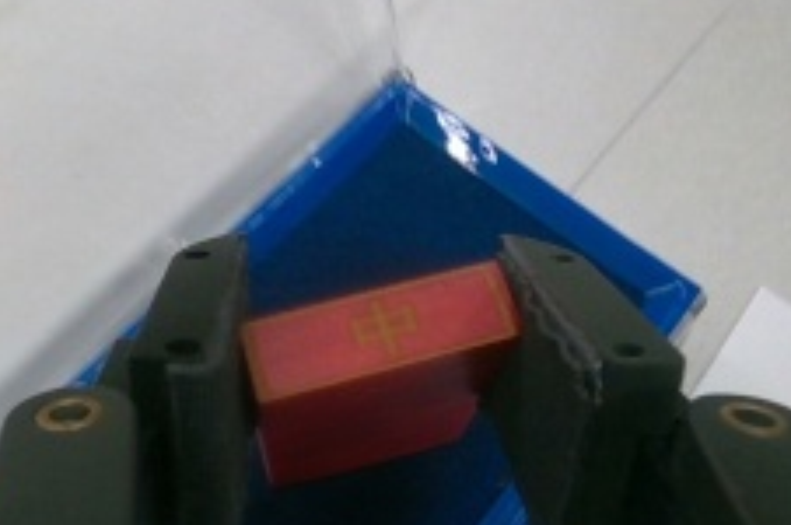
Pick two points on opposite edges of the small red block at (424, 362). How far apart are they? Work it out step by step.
True span: about 3.5 cm
Edges: (258, 406), (515, 338)
Span in pixels = sqrt((515 - 258)^2 + (406 - 338)^2) = 266 px
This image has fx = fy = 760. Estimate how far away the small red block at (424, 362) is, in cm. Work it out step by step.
Distance = focal length * true span / span in pixels = 760 * 3.5 / 266 = 10.0 cm
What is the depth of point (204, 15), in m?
0.200
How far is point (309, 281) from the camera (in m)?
0.156
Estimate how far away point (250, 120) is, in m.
0.188
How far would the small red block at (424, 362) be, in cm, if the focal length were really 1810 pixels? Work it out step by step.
Distance = focal length * true span / span in pixels = 1810 * 3.5 / 266 = 23.8 cm
